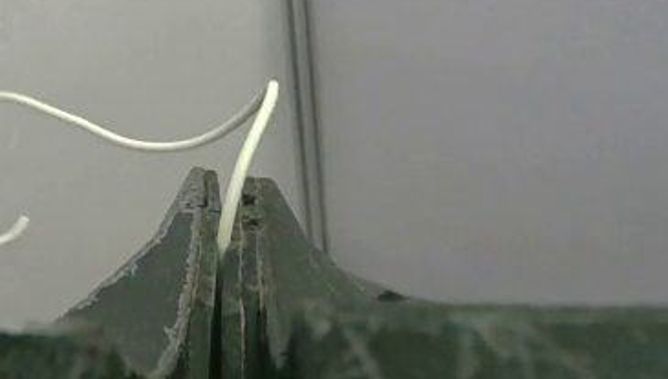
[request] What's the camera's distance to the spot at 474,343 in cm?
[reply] 3.6
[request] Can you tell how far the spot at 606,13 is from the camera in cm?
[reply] 81.4
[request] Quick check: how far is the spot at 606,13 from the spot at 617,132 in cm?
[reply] 13.0
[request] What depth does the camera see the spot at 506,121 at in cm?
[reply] 93.2
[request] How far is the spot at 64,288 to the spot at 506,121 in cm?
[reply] 52.0
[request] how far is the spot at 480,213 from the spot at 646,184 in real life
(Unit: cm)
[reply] 20.3
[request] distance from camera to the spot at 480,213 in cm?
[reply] 101.0
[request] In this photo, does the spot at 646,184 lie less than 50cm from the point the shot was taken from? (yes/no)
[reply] No.
